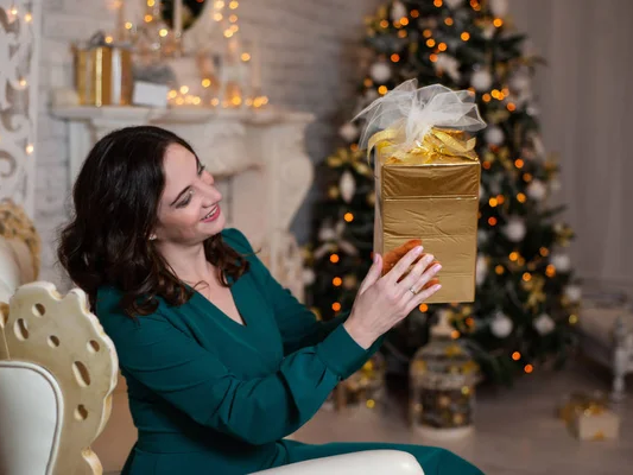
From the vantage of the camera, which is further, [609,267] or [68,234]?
[609,267]

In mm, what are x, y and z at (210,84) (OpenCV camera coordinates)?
(-421, -607, 3461)

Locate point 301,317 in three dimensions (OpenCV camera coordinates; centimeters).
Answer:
(-3, 18, 194)

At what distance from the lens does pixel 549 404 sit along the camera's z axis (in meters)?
3.90

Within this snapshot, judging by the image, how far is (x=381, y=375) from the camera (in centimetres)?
385

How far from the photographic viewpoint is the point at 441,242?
1.52 m

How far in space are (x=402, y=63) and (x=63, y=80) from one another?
5.36ft

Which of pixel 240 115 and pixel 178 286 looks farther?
pixel 240 115

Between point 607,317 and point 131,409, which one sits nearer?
point 131,409

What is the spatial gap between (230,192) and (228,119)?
0.63 m

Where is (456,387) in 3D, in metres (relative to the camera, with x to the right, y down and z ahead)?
(0.56, 0.60, 3.50)

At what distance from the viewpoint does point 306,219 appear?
15.4 ft

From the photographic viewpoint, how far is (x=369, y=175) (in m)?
3.90

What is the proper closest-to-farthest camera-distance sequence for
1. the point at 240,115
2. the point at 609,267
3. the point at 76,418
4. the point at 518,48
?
1. the point at 76,418
2. the point at 240,115
3. the point at 518,48
4. the point at 609,267

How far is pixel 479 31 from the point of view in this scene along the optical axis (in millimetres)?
3827

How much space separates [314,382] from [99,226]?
1.59 feet

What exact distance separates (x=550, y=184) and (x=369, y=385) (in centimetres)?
127

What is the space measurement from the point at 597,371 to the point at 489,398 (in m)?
0.75

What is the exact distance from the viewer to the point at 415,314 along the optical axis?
3.80 m

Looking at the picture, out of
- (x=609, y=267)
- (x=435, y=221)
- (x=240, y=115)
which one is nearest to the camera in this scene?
(x=435, y=221)

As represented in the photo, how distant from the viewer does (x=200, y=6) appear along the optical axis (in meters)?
3.56

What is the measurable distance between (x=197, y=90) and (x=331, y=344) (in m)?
2.08

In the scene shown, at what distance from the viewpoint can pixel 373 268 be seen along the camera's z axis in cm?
153
